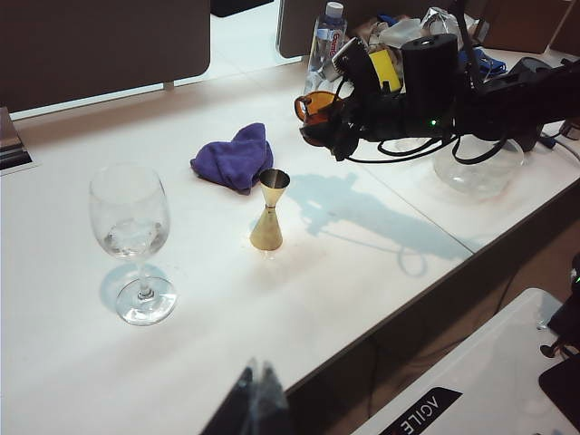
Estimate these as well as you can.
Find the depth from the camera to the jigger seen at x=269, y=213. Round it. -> About 61 centimetres.
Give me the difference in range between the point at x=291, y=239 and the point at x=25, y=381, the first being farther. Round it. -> About 21 centimetres.
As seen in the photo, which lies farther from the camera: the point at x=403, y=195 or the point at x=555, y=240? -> The point at x=555, y=240.
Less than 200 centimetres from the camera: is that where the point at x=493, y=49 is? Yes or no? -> Yes.
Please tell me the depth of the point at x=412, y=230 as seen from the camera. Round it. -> About 72 centimetres.
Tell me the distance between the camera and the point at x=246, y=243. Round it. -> About 64 centimetres.
